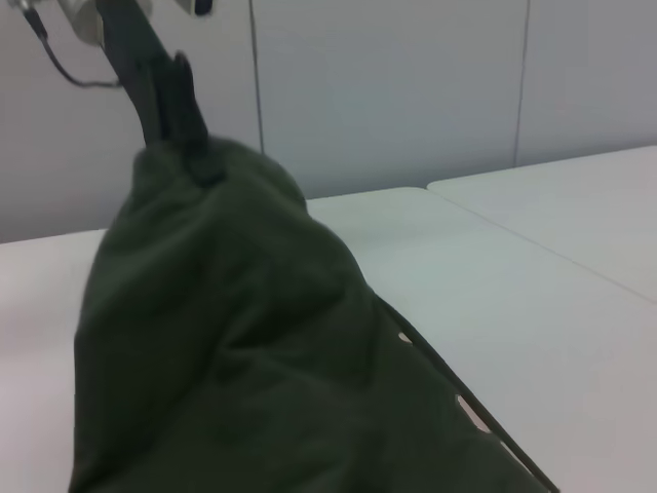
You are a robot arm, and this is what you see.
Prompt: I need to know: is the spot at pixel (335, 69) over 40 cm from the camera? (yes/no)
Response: Yes

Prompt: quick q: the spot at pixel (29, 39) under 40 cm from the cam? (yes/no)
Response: No

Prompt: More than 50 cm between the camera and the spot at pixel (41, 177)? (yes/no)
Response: Yes

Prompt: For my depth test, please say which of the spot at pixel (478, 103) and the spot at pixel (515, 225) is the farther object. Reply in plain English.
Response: Given the spot at pixel (478, 103) and the spot at pixel (515, 225), the farther one from the lens is the spot at pixel (478, 103).

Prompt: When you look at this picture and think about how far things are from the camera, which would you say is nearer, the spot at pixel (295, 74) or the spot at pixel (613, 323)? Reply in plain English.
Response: Out of the spot at pixel (295, 74) and the spot at pixel (613, 323), closest to the camera is the spot at pixel (613, 323).

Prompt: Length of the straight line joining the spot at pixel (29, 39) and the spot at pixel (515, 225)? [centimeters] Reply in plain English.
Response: Measured in 3D, the distance from the spot at pixel (29, 39) to the spot at pixel (515, 225) is 57.1 cm.

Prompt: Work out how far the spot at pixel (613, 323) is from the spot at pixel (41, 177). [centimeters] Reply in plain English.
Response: The direct distance between the spot at pixel (613, 323) and the spot at pixel (41, 177) works out to 62.9 cm.

